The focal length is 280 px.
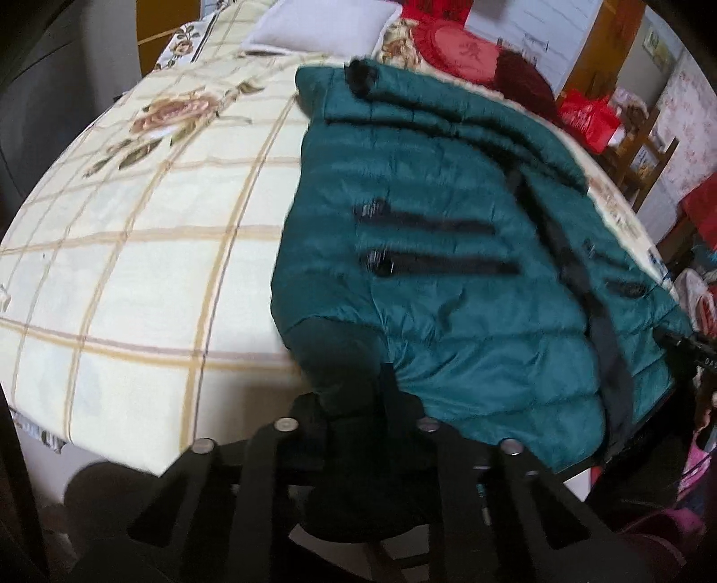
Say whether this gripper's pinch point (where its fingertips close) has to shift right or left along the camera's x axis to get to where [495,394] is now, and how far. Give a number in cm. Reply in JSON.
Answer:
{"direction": "right", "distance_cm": 6.9}

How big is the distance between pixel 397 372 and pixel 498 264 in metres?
0.106

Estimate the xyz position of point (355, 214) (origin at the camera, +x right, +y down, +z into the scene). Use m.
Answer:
(-0.002, -0.057, 0.176)

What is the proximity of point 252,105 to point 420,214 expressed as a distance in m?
0.313

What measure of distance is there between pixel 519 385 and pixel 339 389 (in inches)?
3.73

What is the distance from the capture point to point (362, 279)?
0.149 meters

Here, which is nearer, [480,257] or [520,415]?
[520,415]

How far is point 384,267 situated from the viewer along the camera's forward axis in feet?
0.513

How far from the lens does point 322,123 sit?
0.232 meters

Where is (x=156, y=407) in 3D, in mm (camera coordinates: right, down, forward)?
(-117, 61, 118)

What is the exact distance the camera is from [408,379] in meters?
0.125

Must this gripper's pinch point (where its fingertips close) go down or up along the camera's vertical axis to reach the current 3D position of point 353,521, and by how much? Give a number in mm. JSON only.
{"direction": "down", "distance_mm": 37}

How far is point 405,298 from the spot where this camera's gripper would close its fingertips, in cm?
4.6

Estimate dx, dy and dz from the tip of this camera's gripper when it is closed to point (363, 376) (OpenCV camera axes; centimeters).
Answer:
(0.2, -0.5, -2.3)

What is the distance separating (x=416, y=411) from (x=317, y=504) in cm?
4.8

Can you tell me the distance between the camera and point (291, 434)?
0.247 feet

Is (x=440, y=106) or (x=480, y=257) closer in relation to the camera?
(x=480, y=257)

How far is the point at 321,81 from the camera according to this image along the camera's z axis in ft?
0.835

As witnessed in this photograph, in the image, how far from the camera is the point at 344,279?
5.71 inches

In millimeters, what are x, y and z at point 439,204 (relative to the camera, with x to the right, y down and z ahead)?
(62, -74, 197)

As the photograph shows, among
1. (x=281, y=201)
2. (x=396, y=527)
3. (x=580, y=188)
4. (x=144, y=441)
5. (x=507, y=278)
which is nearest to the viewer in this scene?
(x=396, y=527)

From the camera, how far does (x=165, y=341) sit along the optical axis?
13.8 cm

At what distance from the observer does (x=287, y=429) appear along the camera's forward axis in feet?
0.252

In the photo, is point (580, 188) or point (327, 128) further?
point (580, 188)

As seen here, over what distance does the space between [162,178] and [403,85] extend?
26.8 cm

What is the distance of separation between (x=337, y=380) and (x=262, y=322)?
0.073 metres

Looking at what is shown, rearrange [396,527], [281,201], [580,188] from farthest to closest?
[580,188], [281,201], [396,527]
